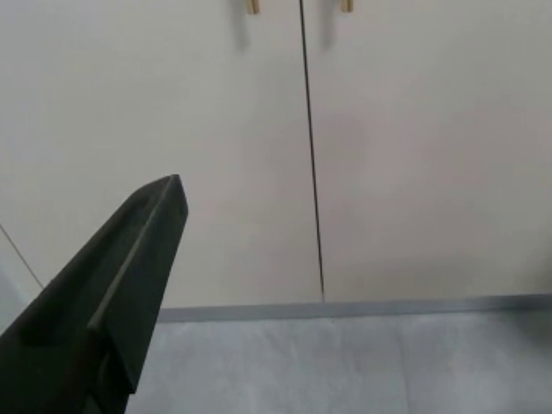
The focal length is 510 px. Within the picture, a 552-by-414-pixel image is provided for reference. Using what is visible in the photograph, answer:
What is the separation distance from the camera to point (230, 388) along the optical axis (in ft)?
2.49

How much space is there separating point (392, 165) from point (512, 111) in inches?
5.47

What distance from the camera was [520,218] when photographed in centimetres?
60.9

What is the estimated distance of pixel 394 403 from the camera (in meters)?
0.71

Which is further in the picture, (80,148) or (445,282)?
(445,282)

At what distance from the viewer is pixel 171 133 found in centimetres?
54.5

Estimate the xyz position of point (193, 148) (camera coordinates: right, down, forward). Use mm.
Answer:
(-86, -62, 556)

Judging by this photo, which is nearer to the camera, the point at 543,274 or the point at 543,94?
the point at 543,94

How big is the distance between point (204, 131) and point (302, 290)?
0.28 metres

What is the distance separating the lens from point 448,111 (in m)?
0.51

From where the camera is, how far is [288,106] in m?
0.52

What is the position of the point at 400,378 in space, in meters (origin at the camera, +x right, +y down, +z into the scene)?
(0.185, 0.256, 0.740)

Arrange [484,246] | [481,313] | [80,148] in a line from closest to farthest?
[80,148], [484,246], [481,313]

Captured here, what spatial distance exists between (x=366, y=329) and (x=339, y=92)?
1.451 ft

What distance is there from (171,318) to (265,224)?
0.981 ft

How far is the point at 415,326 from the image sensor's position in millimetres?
800

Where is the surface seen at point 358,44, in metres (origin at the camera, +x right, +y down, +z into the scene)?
(0.077, -0.151, 0.468)

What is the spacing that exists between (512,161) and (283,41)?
0.949ft

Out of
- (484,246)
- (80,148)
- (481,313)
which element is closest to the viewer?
(80,148)

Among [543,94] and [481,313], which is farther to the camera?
[481,313]

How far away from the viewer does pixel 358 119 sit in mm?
523

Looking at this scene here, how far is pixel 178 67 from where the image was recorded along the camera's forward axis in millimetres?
494

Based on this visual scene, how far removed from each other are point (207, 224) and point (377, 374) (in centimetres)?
34.6
